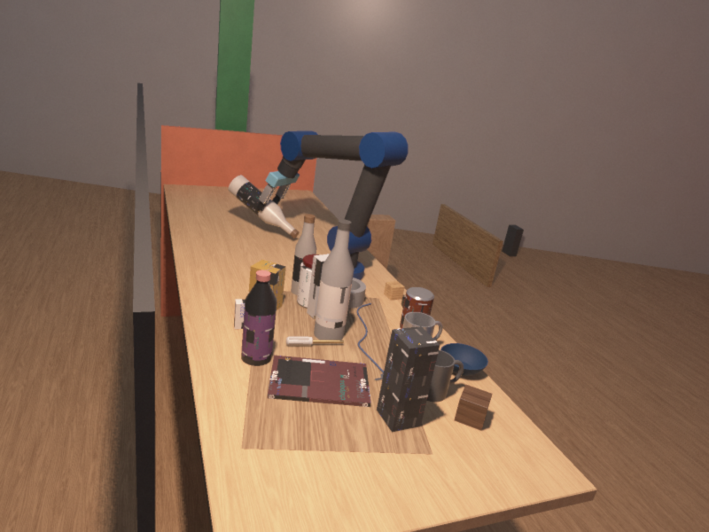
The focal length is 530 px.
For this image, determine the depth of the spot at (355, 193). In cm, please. about 154 centimetres
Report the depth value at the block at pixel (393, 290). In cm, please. about 155 centimetres
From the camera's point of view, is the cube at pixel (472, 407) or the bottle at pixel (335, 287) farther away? the bottle
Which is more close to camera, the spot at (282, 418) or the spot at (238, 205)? the spot at (282, 418)
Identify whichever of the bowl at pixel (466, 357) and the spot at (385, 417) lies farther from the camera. the bowl at pixel (466, 357)
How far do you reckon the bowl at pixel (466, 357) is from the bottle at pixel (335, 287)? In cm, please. about 37 centimetres
